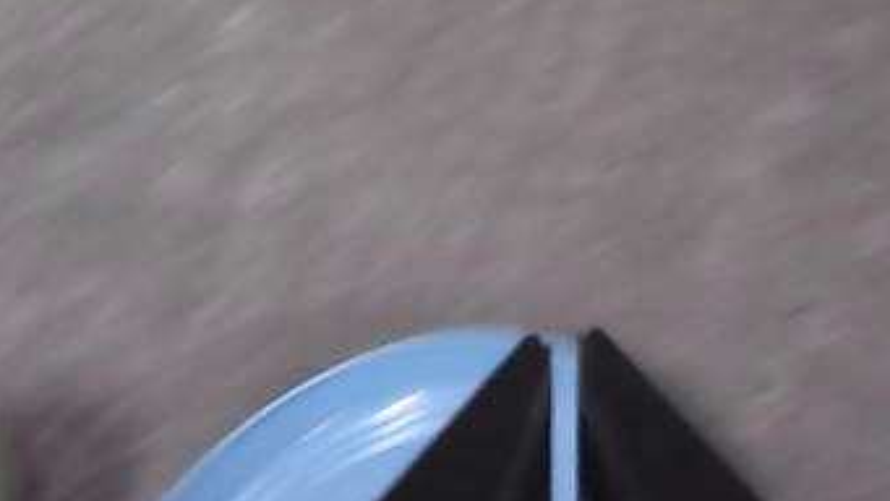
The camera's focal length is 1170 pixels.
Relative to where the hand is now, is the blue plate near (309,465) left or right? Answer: left
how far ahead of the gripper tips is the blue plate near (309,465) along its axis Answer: approximately 219 millimetres
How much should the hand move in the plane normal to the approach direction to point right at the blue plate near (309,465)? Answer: left: 84 millimetres, down: 188 millimetres
